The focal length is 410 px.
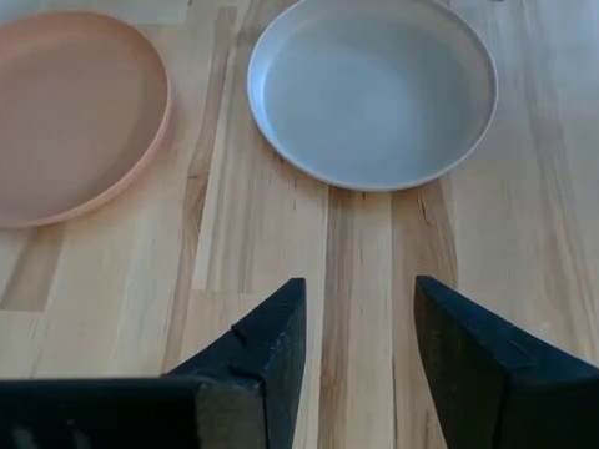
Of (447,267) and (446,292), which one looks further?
(447,267)

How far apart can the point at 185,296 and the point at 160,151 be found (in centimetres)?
11.4

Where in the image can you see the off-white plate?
(373, 91)

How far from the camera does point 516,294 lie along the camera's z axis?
256mm

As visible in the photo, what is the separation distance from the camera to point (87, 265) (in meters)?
0.282

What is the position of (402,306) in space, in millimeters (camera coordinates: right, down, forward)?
(67, 53, 258)

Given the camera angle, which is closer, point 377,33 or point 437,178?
point 437,178

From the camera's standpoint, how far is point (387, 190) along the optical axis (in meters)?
0.276

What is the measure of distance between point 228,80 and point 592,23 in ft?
1.027

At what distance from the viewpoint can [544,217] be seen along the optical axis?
0.273m

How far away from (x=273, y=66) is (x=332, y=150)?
0.091 m

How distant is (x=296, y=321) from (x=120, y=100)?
0.309 meters

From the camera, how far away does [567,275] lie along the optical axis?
25.8cm

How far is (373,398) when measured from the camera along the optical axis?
0.240 meters

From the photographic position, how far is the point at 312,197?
289 mm

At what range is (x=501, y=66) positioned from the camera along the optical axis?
1.050ft

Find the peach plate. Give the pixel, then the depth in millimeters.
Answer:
[36,115], 329 millimeters

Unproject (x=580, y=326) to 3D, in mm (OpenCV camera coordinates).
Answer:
(180, 65, 246)

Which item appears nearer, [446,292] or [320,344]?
[446,292]
